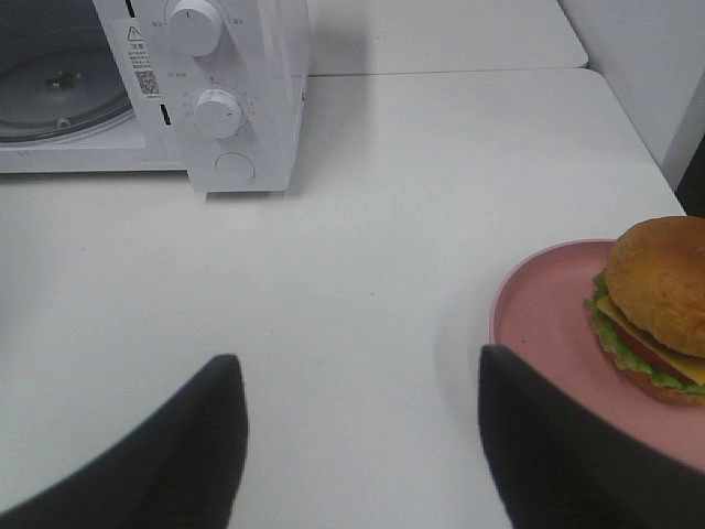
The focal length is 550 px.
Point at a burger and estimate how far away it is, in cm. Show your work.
Pixel: (644, 305)
Opposite edges: (645, 220), (645, 392)
Span in the image = 392 - 220 = 172 px
Real span ≈ 11.7 cm
Depth = focal length × real span / span in the image = 550 × 11.7 / 172 = 37.4 cm
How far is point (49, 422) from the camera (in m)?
0.39
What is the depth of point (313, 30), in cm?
78.3
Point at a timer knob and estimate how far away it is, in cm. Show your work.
Pixel: (194, 19)
Opposite edges: (169, 28), (221, 28)
Span in the image = 221 - 169 = 52 px
Real span ≈ 3.7 cm
Depth = focal length × real span / span in the image = 550 × 3.7 / 52 = 39.1 cm
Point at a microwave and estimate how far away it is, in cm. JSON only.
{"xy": [184, 96], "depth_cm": 45.1}
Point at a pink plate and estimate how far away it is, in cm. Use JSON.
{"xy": [540, 320], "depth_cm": 42.4}
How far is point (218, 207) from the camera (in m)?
0.54
